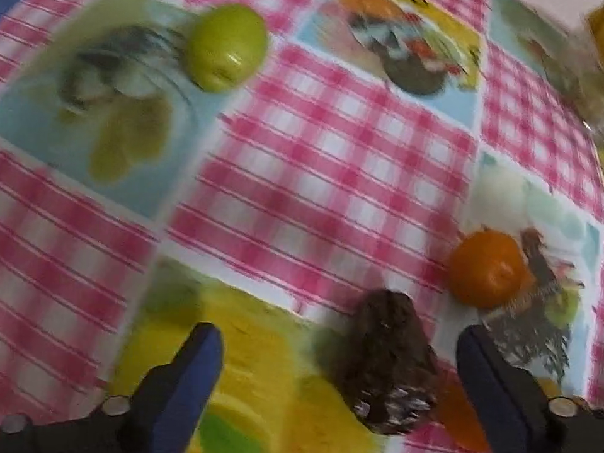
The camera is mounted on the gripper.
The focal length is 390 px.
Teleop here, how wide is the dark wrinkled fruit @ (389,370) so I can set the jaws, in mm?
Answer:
39 mm.
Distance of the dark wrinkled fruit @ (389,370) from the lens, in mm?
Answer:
126 mm.
